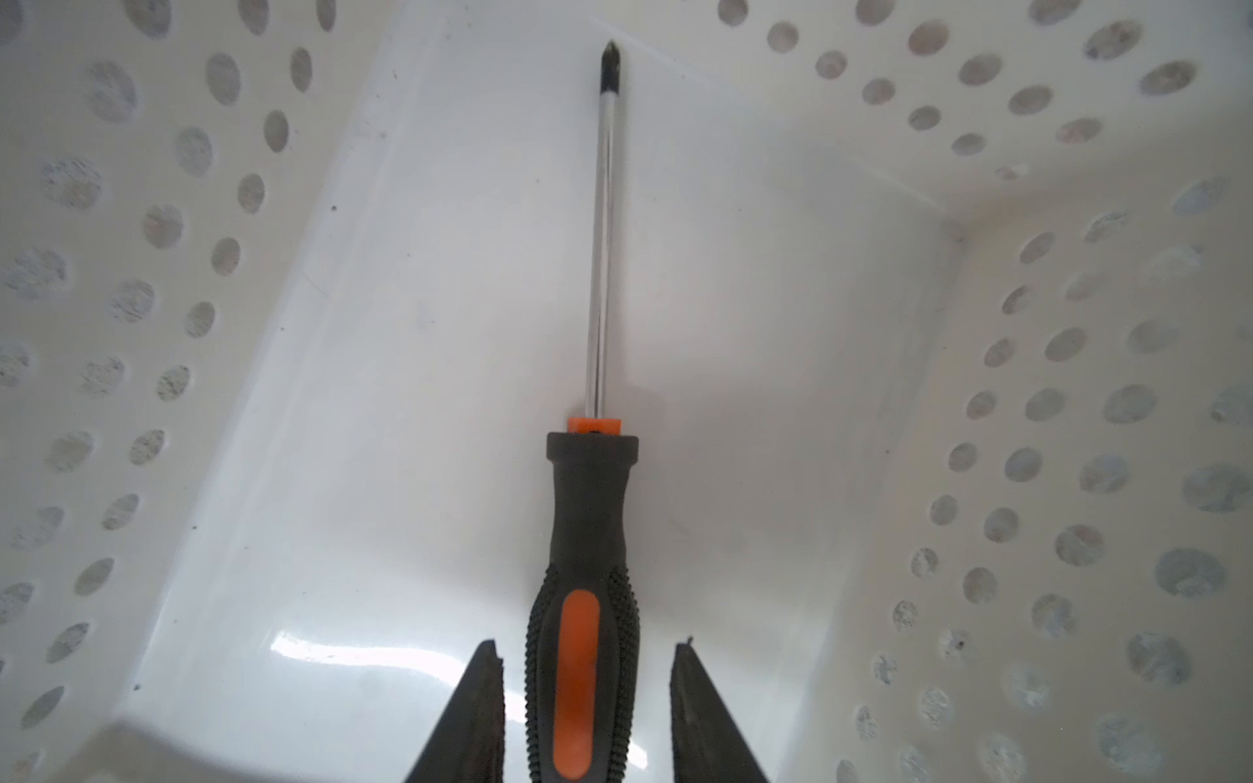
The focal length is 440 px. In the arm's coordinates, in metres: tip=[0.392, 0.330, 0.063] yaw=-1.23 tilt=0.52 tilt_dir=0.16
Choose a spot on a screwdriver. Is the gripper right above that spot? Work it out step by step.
Screwdriver: at (588, 516)
Spot straight below the gripper: (629, 625)
Gap right in the image ~ -0.010 m
Gap up in the image ~ 0.025 m
Image right, in the arm's axes = (cos(yaw), sin(yaw)) = (cos(-1.23), sin(-1.23)) = (0.334, -0.942)
Image up, in the arm's axes = (-sin(yaw), cos(yaw)) = (0.942, 0.334)
Move = gap right * image right + gap up * image up = -0.010 * (0.334, -0.942) + 0.025 * (0.942, 0.334) = (0.020, 0.018) m
New position = tip + move = (0.392, 0.330) + (0.020, 0.018) = (0.412, 0.348) m
Distance to move = sqrt(0.020**2 + 0.018**2) = 0.027 m
Lined up (within 0.02 m)? 0.027 >= 0.02, so no
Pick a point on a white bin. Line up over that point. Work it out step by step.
White bin: at (170, 224)
Spot straight below the gripper: (629, 625)
Gap right in the image ~ -0.097 m
Gap up in the image ~ 0.084 m
Image right, in the arm's axes = (cos(yaw), sin(yaw)) = (cos(-1.23), sin(-1.23)) = (0.334, -0.942)
Image up, in the arm's axes = (-sin(yaw), cos(yaw)) = (0.942, 0.334)
Move = gap right * image right + gap up * image up = -0.097 * (0.334, -0.942) + 0.084 * (0.942, 0.334) = (0.047, 0.119) m
New position = tip + move = (0.392, 0.330) + (0.047, 0.119) = (0.439, 0.449) m
Distance to move = sqrt(0.047**2 + 0.119**2) = 0.128 m
Already lined up (within 0.02 m)? 0.128 >= 0.02, so no
